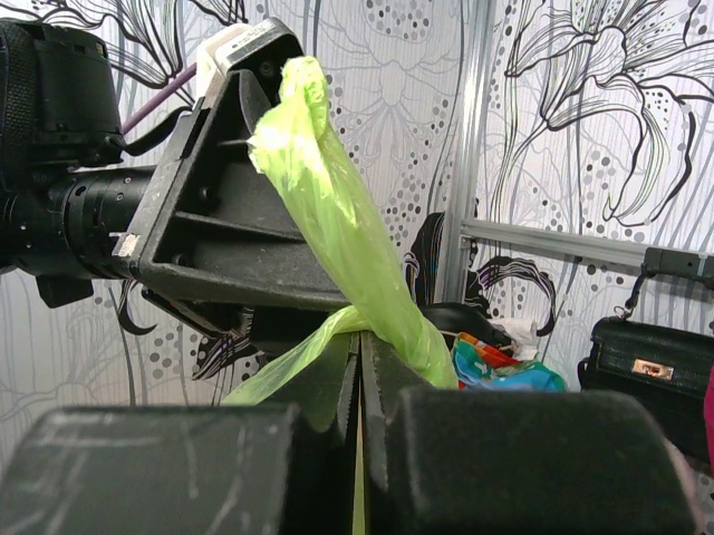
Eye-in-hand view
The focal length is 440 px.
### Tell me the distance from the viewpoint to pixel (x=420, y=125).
About 80.9 centimeters.

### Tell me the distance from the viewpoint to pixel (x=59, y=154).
About 20.4 centimeters.

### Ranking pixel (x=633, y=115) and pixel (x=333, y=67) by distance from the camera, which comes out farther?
Pixel (x=333, y=67).

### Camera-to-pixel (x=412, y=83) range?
About 77.8 centimeters.

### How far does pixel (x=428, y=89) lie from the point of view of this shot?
About 80.0 centimeters.

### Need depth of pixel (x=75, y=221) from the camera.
About 19.6 centimeters.

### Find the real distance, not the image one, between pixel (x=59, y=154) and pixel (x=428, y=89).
About 71.4 centimeters.

